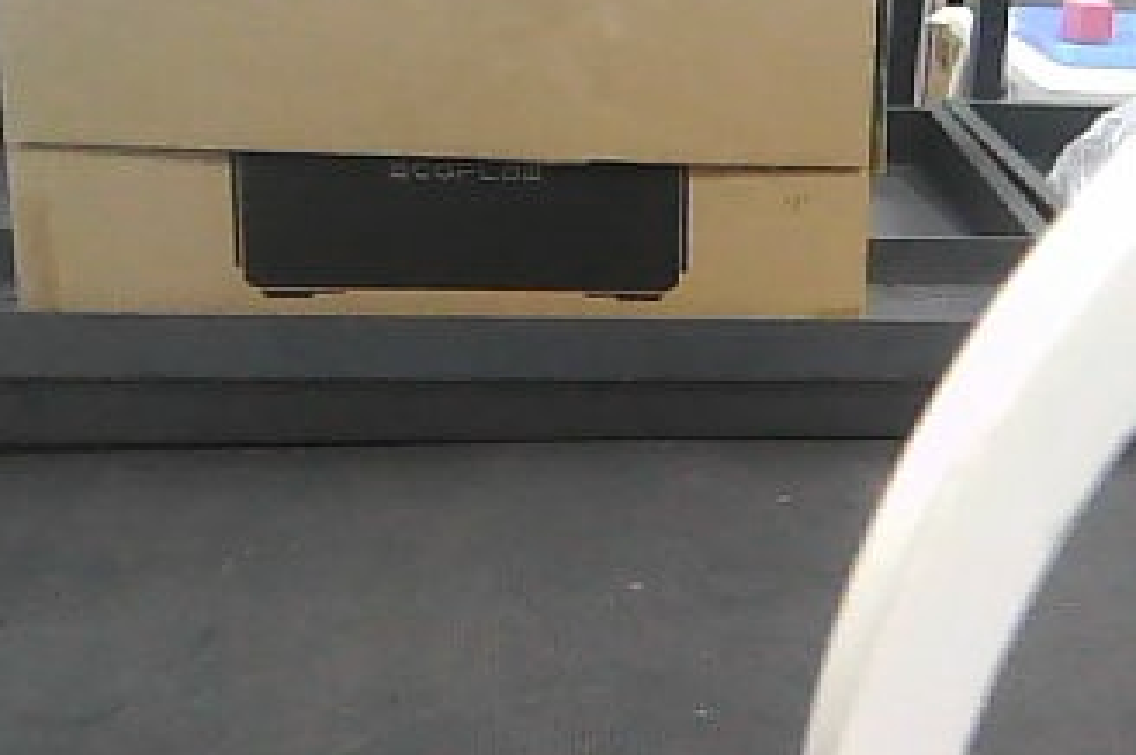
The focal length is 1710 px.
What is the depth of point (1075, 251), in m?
0.09
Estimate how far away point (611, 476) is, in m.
0.93
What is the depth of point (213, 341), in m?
0.90
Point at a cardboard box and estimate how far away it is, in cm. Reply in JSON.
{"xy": [285, 109], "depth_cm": 89.0}
